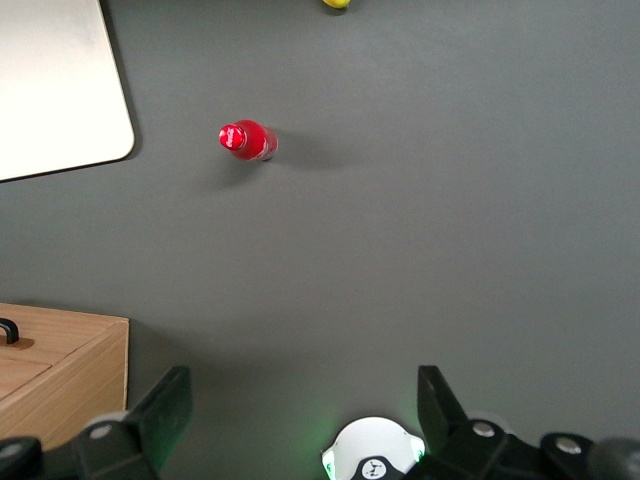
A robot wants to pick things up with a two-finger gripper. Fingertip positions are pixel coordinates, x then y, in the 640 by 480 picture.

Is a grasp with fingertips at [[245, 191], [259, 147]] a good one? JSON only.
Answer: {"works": false, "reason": "slips"}

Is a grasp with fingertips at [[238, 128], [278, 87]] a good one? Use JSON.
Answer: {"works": false, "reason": "finger_hits_object"}

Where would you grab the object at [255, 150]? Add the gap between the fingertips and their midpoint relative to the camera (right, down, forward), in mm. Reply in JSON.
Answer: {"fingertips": [[235, 163], [250, 118]], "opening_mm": 56, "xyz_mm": [-97, -118, 455]}

